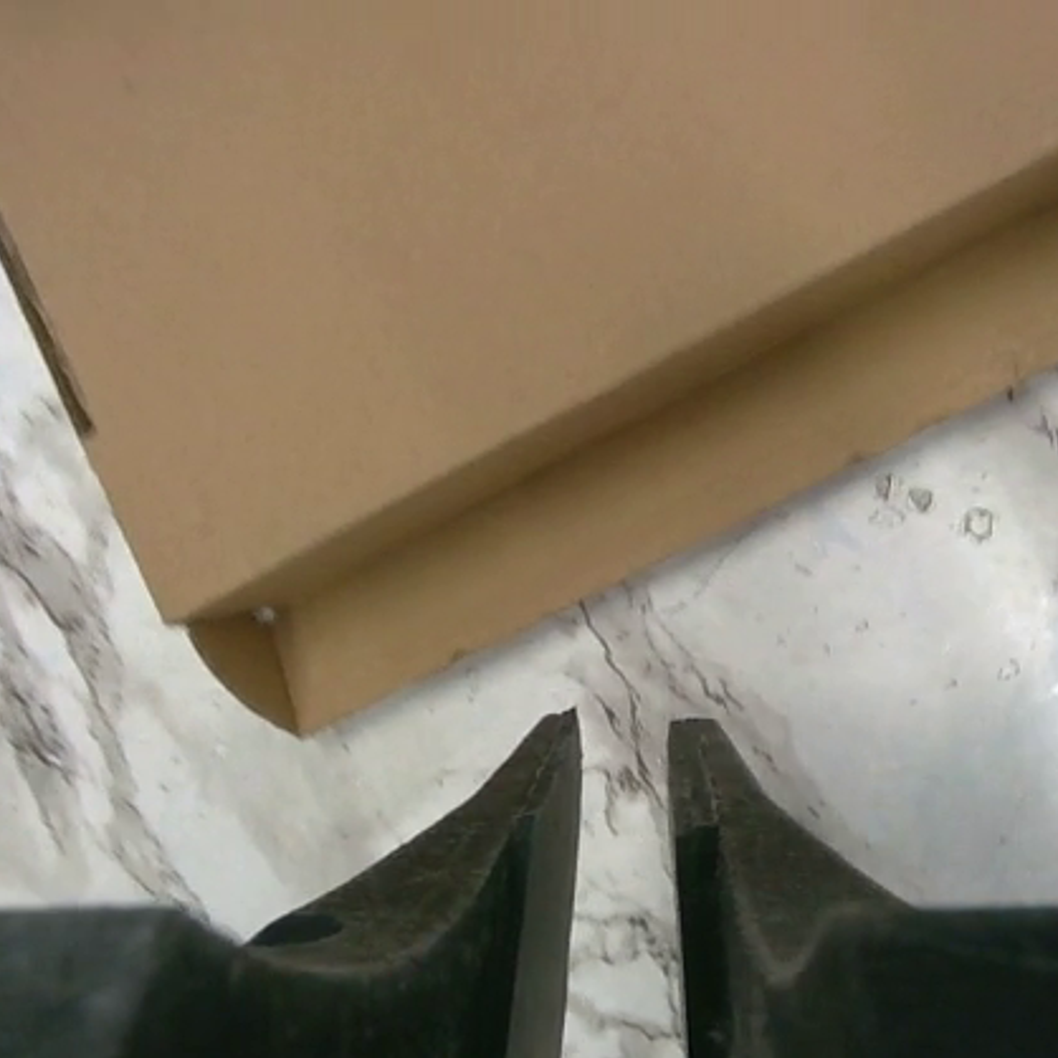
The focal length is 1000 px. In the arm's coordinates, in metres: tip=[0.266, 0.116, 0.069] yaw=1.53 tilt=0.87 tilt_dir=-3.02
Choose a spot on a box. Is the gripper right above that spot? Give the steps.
Box: at (444, 310)
Spot straight below the gripper: (685, 695)
Offset right in the image ≈ -0.037 m
Offset up in the image ≈ 0.071 m
Image right, in the arm's axes = (cos(yaw), sin(yaw)) = (cos(1.53), sin(1.53)) = (0.041, 0.999)
Image up, in the arm's axes = (-sin(yaw), cos(yaw)) = (-0.999, 0.041)
Move = offset right × image right + offset up × image up = -0.037 × (0.041, 0.999) + 0.071 × (-0.999, 0.041) = (-0.072, -0.034) m
New position = tip + move = (0.266, 0.116) + (-0.072, -0.034) = (0.194, 0.082) m
Length of the move = √((-0.072)² + (-0.034)²) = 0.080 m
Lined up (within 0.02 m)? 0.080 ≥ 0.02, so no
